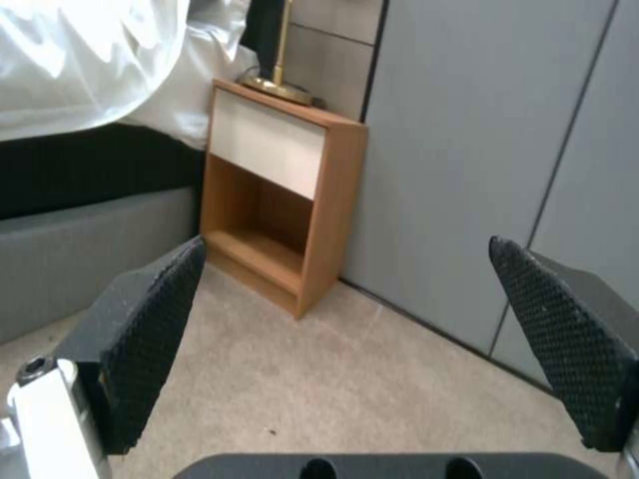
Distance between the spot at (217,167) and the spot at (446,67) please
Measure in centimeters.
~75.2 centimeters.
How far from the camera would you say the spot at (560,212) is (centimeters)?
~93.6 centimeters.
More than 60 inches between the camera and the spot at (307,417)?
No.
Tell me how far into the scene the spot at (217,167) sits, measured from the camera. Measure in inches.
~40.8 inches.
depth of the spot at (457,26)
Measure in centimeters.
~96.8 centimeters.
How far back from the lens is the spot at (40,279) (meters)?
~0.641 meters.
